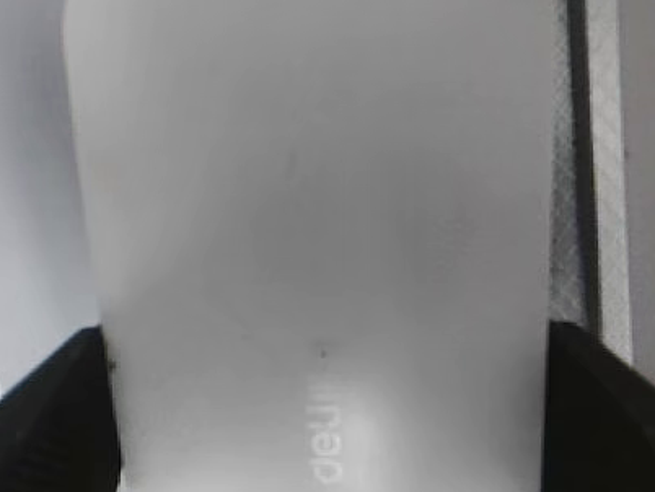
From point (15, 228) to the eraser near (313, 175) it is 0.07 meters.
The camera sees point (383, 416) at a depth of 0.11 meters.
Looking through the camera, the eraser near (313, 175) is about 0.10 meters away.
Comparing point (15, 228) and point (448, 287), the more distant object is point (15, 228).
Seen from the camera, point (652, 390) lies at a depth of 0.10 meters.
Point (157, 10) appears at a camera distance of 0.10 meters.
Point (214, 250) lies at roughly 0.11 meters from the camera.
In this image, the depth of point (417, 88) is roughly 0.10 meters.
